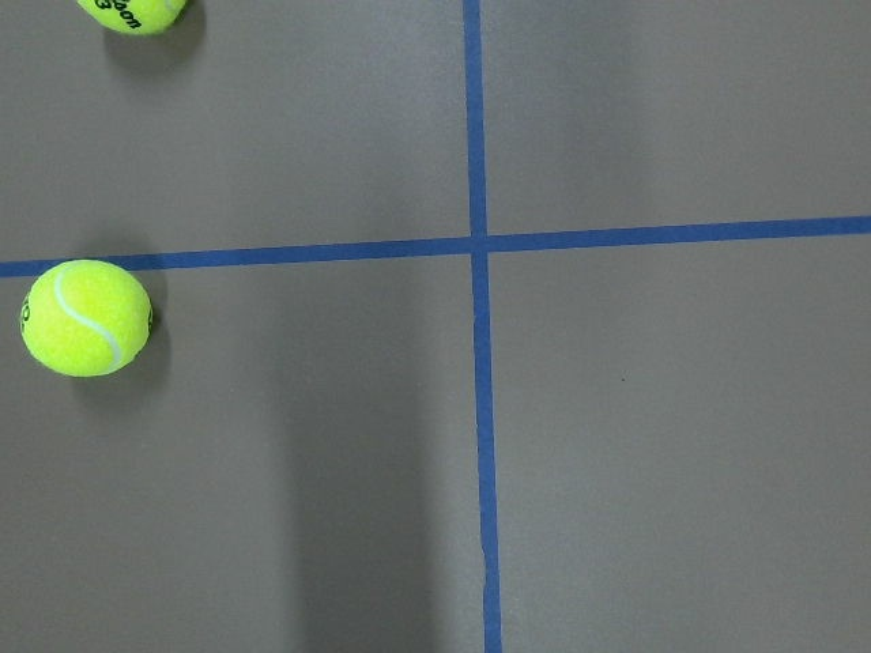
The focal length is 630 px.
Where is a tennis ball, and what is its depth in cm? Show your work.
Pixel: (86, 312)
Edge pixels: (85, 260), (85, 376)
Size in the image = 376 - 260 = 116 px
Physical size ~ 6.5 cm
Depth = focal length * physical size / size in the image = 630 * 6.5 / 116 = 35.3 cm
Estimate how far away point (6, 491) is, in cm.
40.7
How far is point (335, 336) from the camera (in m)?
0.39
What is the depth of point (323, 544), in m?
0.39
